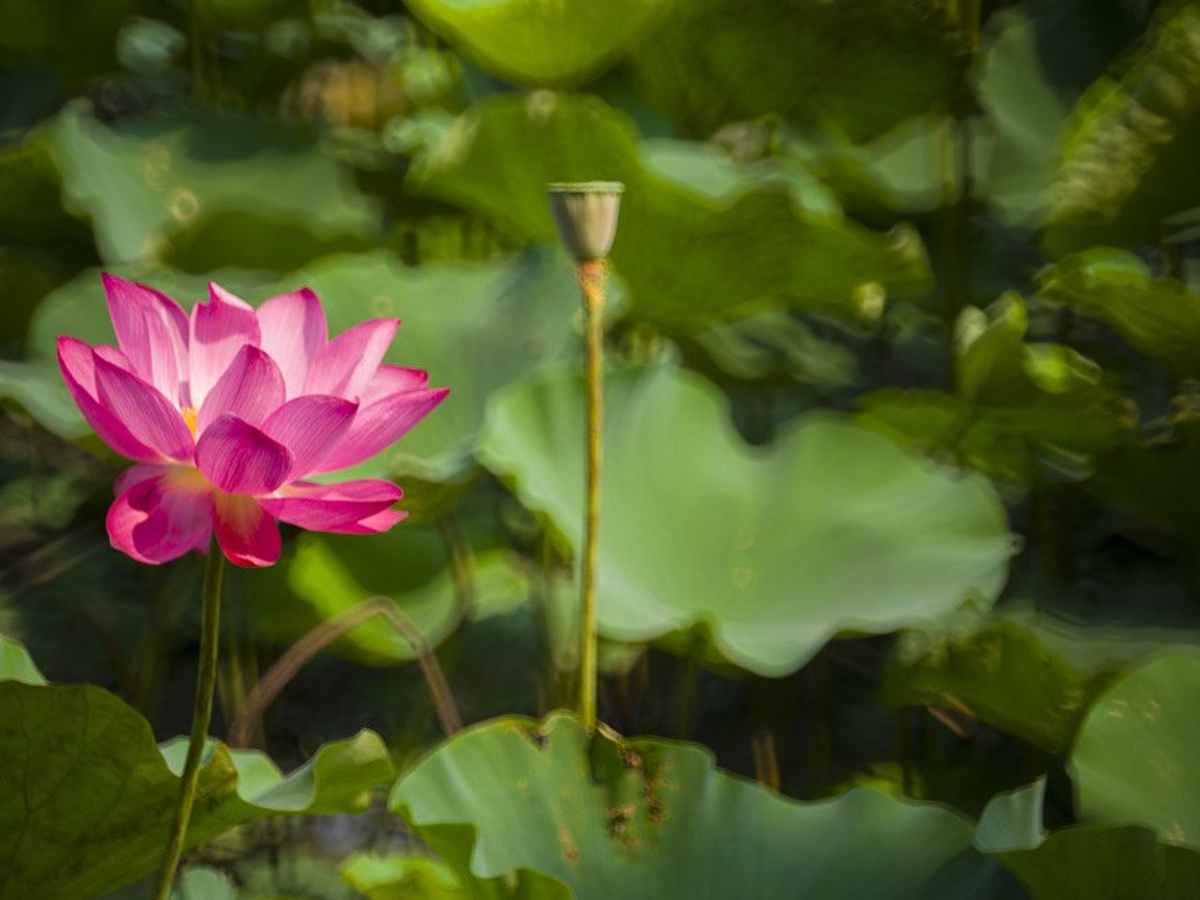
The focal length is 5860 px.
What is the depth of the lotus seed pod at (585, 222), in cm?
350.3
